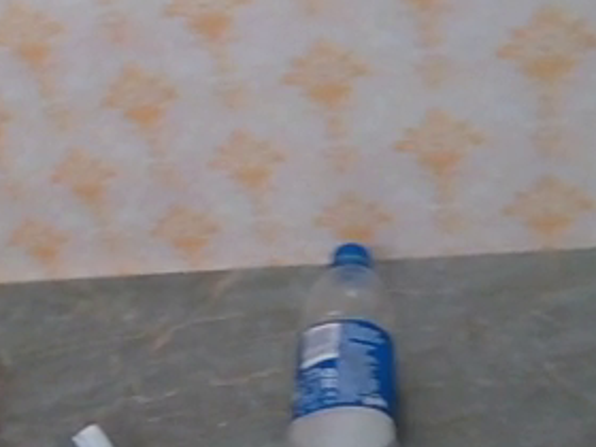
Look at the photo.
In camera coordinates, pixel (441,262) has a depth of 659 millimeters.
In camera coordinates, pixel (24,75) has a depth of 636 millimeters.
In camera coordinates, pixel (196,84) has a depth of 616 millimeters.
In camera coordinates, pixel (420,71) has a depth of 583 millimeters.
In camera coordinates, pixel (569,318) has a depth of 584 millimeters.
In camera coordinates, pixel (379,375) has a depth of 513 millimeters.
